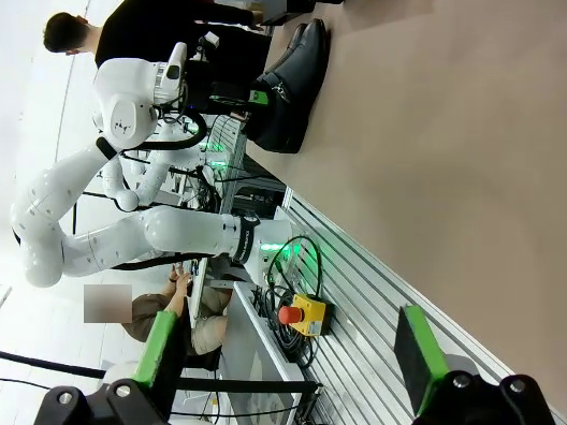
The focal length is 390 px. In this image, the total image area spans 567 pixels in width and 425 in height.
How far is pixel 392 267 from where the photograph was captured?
0.42 m

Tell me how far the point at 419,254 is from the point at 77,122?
4682 millimetres

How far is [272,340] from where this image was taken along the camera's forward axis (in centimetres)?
96.9

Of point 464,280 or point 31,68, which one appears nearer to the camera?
point 464,280

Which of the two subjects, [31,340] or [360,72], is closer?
[360,72]

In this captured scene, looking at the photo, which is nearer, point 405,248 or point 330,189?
point 405,248

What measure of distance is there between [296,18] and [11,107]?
4.44 m

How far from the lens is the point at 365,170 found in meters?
0.51

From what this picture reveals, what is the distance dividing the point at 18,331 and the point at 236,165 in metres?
2.50

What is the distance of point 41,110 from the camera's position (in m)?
3.90

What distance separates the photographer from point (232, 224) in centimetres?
100.4

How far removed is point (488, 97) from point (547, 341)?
8.74 inches

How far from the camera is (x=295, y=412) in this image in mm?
787

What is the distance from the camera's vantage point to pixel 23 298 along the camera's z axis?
309.8cm

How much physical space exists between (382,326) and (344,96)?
0.39 m

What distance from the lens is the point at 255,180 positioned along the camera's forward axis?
210.7 centimetres

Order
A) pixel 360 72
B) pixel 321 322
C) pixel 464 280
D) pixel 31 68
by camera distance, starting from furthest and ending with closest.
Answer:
pixel 31 68
pixel 321 322
pixel 360 72
pixel 464 280

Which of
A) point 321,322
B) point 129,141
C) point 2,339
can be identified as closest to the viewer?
point 129,141

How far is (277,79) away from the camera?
694mm

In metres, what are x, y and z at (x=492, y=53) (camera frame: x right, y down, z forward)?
(0.201, -0.153, 0.314)

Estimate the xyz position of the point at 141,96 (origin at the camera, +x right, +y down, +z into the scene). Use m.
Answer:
(-0.266, -0.219, 0.673)

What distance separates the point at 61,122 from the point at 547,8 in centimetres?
484.1

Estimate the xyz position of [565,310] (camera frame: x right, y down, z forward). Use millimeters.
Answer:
(199, 69, 217)
